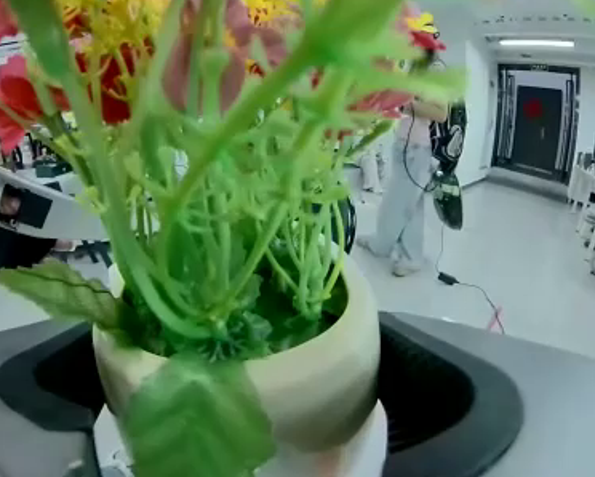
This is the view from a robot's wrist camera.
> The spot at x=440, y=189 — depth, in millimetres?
About 1407 mm.
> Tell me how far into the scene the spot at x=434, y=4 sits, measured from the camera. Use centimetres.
About 239.2 cm.
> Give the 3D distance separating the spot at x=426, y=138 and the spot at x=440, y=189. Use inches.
About 12.9 in.
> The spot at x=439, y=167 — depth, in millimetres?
About 1359 mm.
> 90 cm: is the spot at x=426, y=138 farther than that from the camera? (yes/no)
Yes.
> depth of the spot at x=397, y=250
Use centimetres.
About 167.0 cm.
